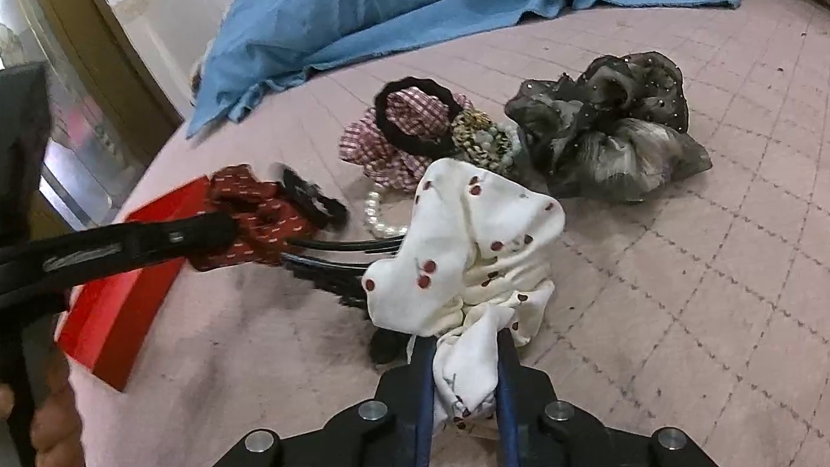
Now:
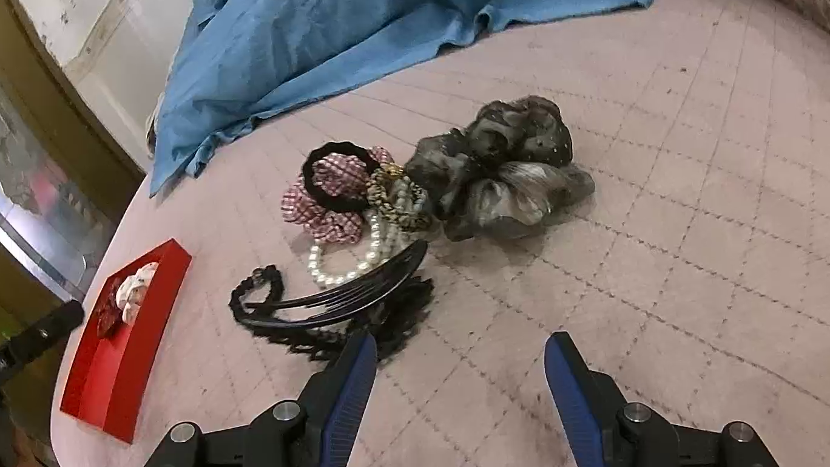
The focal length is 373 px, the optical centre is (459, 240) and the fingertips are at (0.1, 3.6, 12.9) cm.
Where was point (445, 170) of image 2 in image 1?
[557, 114]
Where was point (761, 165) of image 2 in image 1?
out of view
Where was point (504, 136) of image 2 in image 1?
[624, 89]
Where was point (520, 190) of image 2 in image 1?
[639, 150]
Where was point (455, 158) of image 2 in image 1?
[568, 104]
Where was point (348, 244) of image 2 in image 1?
[414, 194]
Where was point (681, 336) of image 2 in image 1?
[806, 334]
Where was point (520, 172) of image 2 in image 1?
[641, 130]
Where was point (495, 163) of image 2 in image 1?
[607, 119]
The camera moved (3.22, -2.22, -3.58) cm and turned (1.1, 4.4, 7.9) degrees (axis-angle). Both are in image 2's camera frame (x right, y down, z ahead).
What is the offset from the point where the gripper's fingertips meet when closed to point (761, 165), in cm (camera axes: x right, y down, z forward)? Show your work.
Match in image 1: out of view, so can't triangulate
Depth by eye ~ 16.7 cm
Right of the camera ~ 18.2 cm
Down from the camera ~ -4.5 cm
Offset = (right, down, depth) - fingertips = (18.2, -4.5, 16.7) - (0.1, 3.6, 12.9) = (18.1, -8.1, 3.8) cm
Between the fingers? no
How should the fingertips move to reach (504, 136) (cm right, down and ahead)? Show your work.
Match in image 1: (624, 89)
Lens distortion: too large to triangulate
Depth by eye ~ 20.1 cm
Right of the camera = (x - centre x) * depth / focal length = (504 - 459) * 20.1 / 373 = 2.4 cm
Down from the camera = (y - centre y) * depth / focal length = (136 - 240) * 20.1 / 373 = -5.6 cm
Offset = (right, down, depth) - fingertips = (2.4, -5.6, 20.1) - (0.1, 3.6, 12.9) = (2.3, -9.2, 7.2) cm
Between the fingers? no
